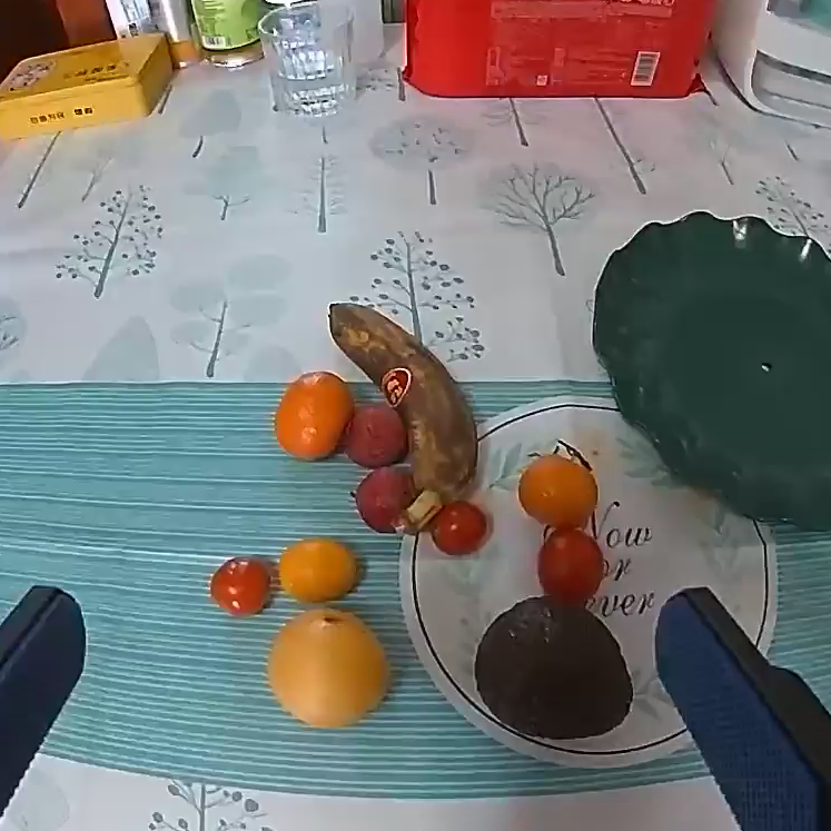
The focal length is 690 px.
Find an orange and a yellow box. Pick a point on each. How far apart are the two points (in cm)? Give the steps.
Orange: at (313, 412), depth ~ 35.1 cm
Yellow box: at (90, 85), depth ~ 57.4 cm
Gap in the image plane ~ 39.1 cm
Depth gap = 57.4 - 35.1 = 22.3 cm
Straight-line distance = sqrt(gap in the image plane**2 + depth gap**2) = sqrt(39.1**2 + 22.3**2) = 45.0 cm
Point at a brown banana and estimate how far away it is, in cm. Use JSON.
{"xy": [418, 386], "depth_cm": 35.7}
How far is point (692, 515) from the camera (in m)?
0.339
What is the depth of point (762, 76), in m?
0.533
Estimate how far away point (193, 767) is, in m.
0.284
